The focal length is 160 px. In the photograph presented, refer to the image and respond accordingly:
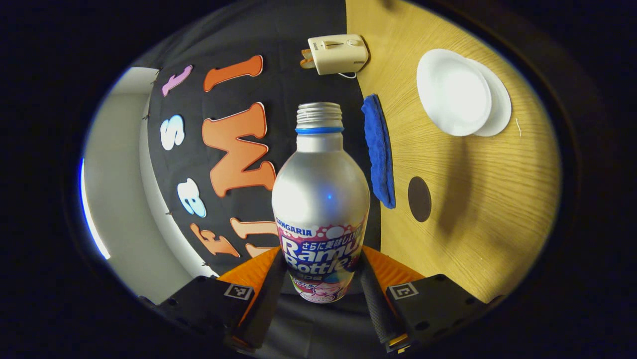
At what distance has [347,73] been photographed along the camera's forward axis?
46.9 centimetres

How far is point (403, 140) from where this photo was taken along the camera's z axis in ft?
0.973

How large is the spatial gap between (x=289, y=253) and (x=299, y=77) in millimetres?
642

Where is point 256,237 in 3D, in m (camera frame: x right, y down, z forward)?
(-0.288, 0.290, 0.668)

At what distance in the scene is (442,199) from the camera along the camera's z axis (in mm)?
192

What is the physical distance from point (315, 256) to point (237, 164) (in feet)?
1.909

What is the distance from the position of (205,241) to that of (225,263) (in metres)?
0.220

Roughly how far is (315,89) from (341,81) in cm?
10.8

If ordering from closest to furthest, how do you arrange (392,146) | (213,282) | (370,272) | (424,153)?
(213,282) < (370,272) < (424,153) < (392,146)

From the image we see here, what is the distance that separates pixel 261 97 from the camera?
1.647ft

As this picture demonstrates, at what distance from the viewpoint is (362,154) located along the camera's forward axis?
21.33 inches

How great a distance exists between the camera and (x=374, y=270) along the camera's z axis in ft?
0.304

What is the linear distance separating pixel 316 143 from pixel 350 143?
482 millimetres

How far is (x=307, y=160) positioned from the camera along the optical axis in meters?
0.088

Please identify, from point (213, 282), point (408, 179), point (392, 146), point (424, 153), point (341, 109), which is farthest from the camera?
point (341, 109)

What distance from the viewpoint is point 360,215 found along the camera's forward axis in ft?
0.298

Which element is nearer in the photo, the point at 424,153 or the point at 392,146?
the point at 424,153

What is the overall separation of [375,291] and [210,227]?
91.3cm

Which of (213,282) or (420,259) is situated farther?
(420,259)

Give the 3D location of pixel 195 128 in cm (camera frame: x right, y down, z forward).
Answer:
(-58.1, -28.7, 54.6)

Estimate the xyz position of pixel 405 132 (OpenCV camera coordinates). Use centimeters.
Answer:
(18.2, -11.8, 28.1)

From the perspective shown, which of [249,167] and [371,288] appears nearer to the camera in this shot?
[371,288]

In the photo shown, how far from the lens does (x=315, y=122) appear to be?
8.2 cm
